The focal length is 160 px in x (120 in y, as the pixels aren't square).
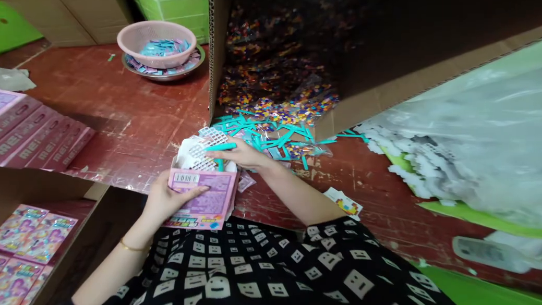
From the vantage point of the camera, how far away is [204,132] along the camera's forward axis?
27.3cm

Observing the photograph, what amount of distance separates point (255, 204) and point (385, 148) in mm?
462

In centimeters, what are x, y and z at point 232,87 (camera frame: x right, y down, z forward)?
(-12.7, -29.6, 52.0)

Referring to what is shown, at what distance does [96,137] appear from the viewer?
0.363 m

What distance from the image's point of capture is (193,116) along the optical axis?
49.0cm

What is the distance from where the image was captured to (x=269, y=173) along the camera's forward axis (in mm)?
331

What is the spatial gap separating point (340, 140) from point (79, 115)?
0.894 meters

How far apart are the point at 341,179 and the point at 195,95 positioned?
593mm

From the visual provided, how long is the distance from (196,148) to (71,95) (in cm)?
63.4

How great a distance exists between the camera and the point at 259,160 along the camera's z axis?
313 mm

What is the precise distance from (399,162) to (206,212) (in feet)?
1.916

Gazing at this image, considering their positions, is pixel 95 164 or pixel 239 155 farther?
pixel 95 164

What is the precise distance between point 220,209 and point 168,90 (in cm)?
55.9

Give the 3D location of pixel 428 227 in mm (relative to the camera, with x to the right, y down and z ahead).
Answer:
(365, 241, 594)

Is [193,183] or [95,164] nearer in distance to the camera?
[193,183]

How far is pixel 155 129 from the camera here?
1.425 ft

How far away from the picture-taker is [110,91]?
42.0 centimetres

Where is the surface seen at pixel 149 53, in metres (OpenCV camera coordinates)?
(-0.423, -0.478, 0.436)

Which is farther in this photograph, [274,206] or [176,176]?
[274,206]

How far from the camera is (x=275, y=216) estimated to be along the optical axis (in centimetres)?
46.8

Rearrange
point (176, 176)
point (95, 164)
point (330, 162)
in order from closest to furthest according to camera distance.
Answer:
point (176, 176)
point (95, 164)
point (330, 162)

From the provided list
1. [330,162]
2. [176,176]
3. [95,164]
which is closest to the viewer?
[176,176]

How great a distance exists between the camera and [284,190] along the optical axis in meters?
0.344
